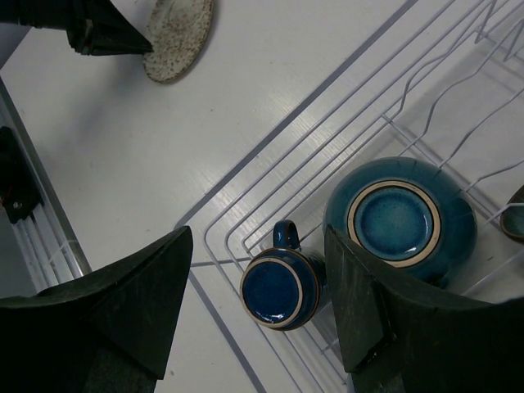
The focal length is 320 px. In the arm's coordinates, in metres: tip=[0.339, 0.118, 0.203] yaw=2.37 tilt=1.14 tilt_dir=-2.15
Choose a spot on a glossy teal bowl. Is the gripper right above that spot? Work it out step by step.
Glossy teal bowl: at (397, 205)
Spot straight below the gripper: (340, 253)
Offset right in the picture ≈ 0.059 m
Offset up in the picture ≈ 0.028 m
Picture right, in the arm's axes = (cos(yaw), sin(yaw)) = (cos(2.37), sin(2.37)) = (-0.717, 0.697)
Picture up, in the arm's axes = (-sin(yaw), cos(yaw)) = (-0.697, -0.717)
Move = offset right × picture right + offset up × picture up = 0.059 × (-0.717, 0.697) + 0.028 × (-0.697, -0.717) = (-0.062, 0.021) m
Goal = tip + move = (0.339, 0.118) + (-0.062, 0.021) = (0.277, 0.139) m
Distance to move = √((-0.062)² + 0.021²) = 0.065 m
Lined up (within 0.02 m)? 0.065 ≥ 0.02, so no
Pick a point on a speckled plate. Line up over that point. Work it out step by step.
Speckled plate: at (178, 24)
Spot straight below the gripper: (340, 253)
Offset right in the picture ≈ -0.218 m
Offset up in the picture ≈ 0.339 m
Picture right, in the arm's axes = (cos(yaw), sin(yaw)) = (cos(2.37), sin(2.37)) = (-0.717, 0.697)
Picture up, in the arm's axes = (-sin(yaw), cos(yaw)) = (-0.697, -0.717)
Move = offset right × picture right + offset up × picture up = -0.218 × (-0.717, 0.697) + 0.339 × (-0.697, -0.717) = (-0.080, -0.395) m
Goal = tip + move = (0.339, 0.118) + (-0.080, -0.395) = (0.259, -0.277) m
Distance to move = √((-0.080)² + (-0.395)²) = 0.403 m
Already lined up (within 0.02 m)? 0.403 ≥ 0.02, so no
